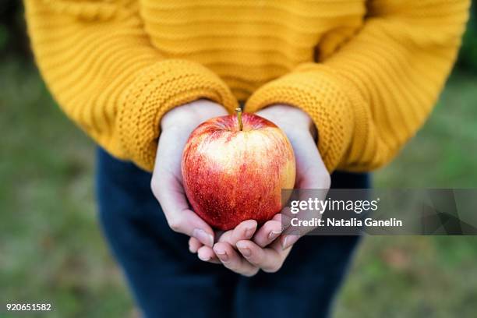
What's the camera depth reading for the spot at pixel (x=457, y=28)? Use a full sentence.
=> The estimated depth of the spot at pixel (x=457, y=28) from the camera is 26.8in.
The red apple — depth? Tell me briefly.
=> From the lens, the red apple is about 23.2in away.
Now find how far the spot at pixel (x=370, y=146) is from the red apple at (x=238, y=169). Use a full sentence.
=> The direct distance between the red apple at (x=238, y=169) and the spot at pixel (x=370, y=146) works out to 4.8in.
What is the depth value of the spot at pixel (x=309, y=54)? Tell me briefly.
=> The spot at pixel (x=309, y=54) is at a depth of 26.4in.
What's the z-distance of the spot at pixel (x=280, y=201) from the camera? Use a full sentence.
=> In camera coordinates, the spot at pixel (x=280, y=201) has a depth of 23.9in.
